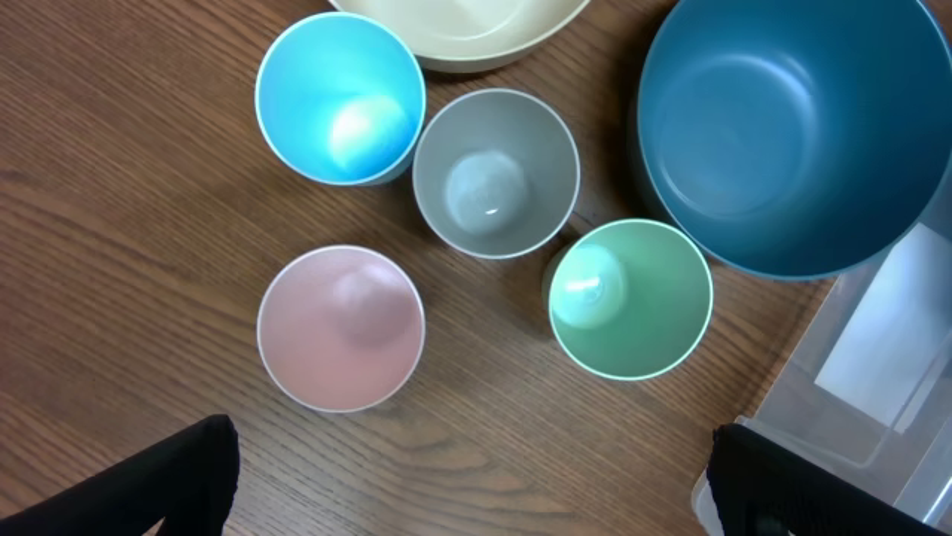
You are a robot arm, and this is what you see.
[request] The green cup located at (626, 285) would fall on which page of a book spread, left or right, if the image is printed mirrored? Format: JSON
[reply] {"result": "left"}
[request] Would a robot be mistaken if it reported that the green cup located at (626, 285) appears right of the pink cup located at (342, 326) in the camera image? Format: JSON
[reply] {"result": "no"}
